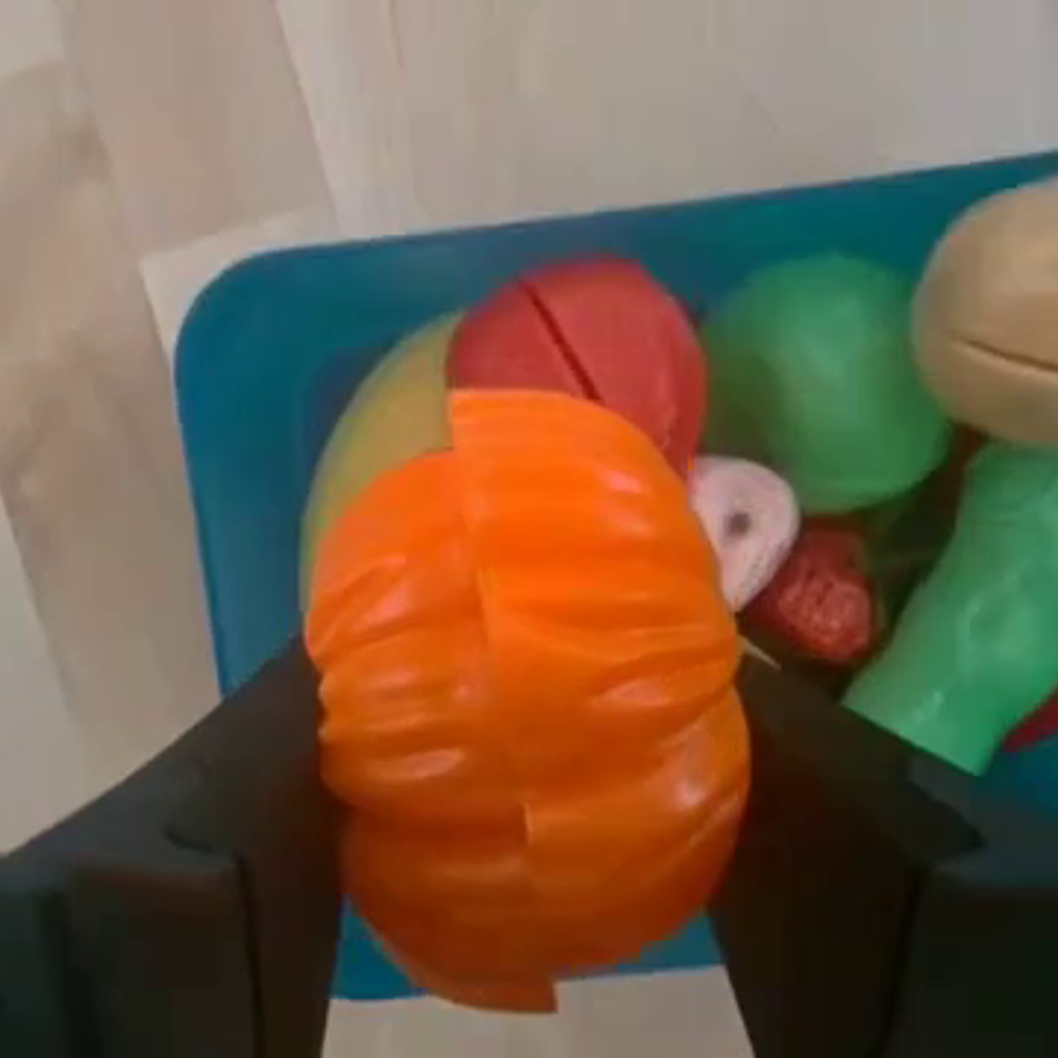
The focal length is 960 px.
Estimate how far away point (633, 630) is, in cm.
8.3
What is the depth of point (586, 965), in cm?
8.3
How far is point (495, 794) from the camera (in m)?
0.080
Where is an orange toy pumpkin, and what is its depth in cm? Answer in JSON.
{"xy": [518, 621], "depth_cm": 8.1}
